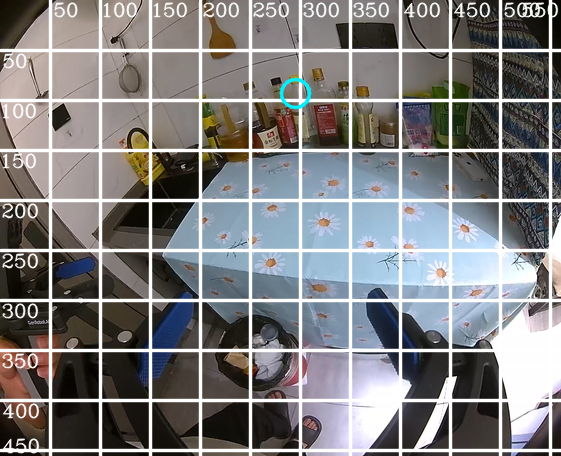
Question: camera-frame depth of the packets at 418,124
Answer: 46.7 cm

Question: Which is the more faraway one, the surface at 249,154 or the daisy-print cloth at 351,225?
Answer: the surface at 249,154

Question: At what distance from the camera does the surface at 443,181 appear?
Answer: 41.2 cm

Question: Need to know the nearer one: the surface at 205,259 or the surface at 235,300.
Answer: the surface at 205,259

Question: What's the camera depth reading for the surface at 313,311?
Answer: 45.5 cm

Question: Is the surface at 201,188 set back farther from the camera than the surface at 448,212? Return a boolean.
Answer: true

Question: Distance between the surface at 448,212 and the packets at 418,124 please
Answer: 29.6 cm

